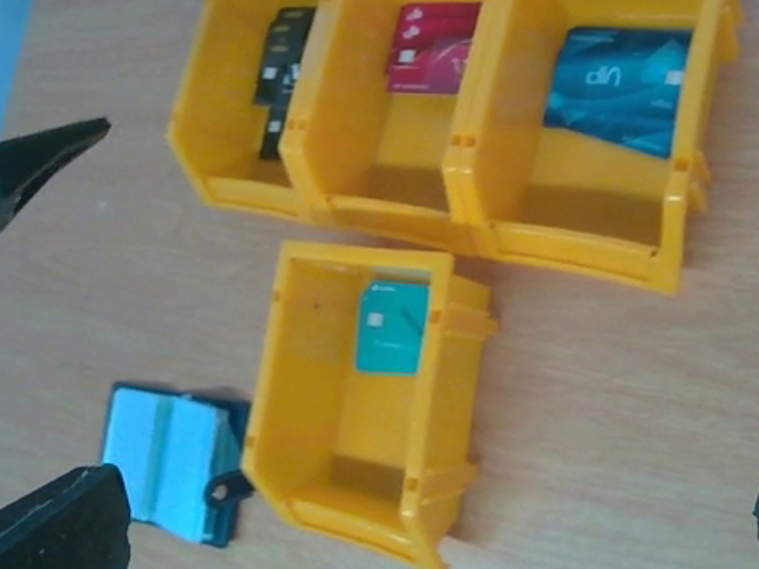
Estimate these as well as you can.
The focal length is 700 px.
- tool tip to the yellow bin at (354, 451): 385 millimetres
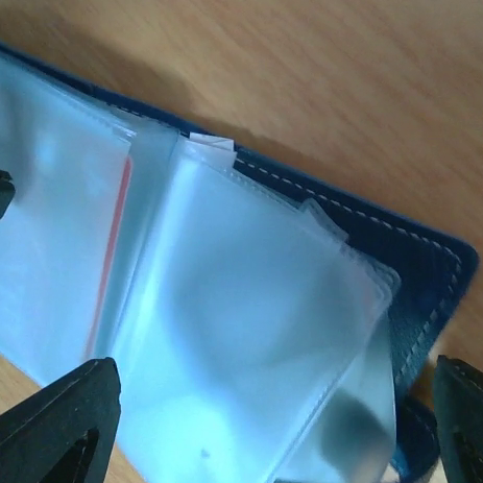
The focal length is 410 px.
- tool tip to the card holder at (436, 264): 45 millimetres
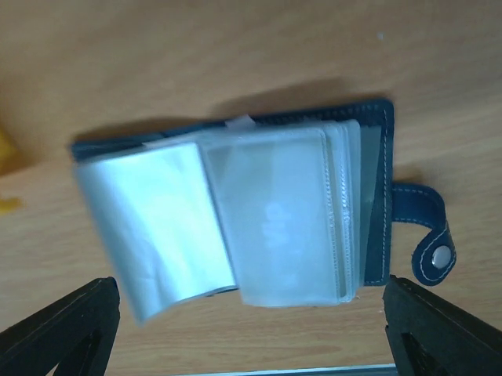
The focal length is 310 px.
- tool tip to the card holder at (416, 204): 95 millimetres
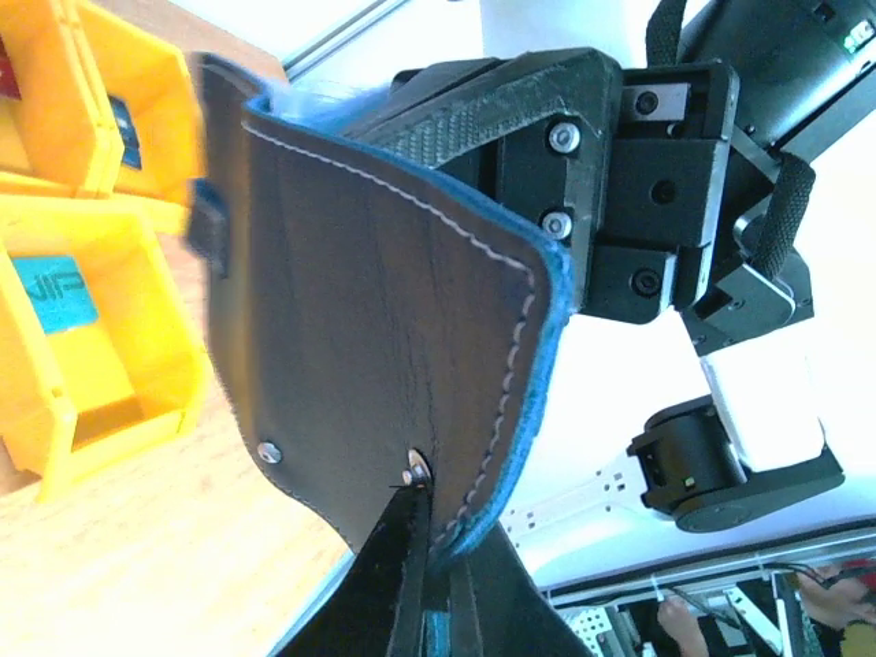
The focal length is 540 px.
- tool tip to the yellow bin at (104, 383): 400 millimetres
